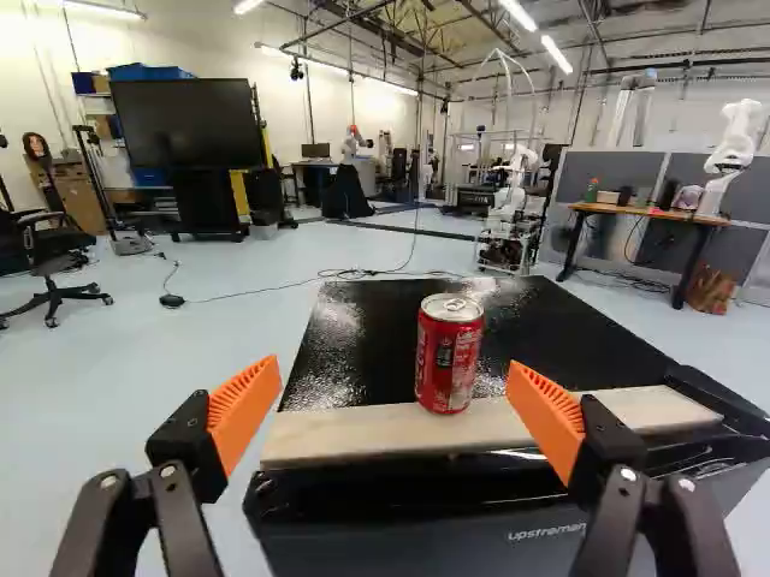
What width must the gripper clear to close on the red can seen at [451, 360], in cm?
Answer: about 5.2 cm
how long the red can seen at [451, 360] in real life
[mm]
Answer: about 110 mm
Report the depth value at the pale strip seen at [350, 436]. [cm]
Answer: about 25.0 cm
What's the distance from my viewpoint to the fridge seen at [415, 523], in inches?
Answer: about 8.6 in
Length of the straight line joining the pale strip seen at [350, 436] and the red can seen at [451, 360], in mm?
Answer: about 111 mm
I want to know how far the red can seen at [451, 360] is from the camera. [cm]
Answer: about 24.0 cm
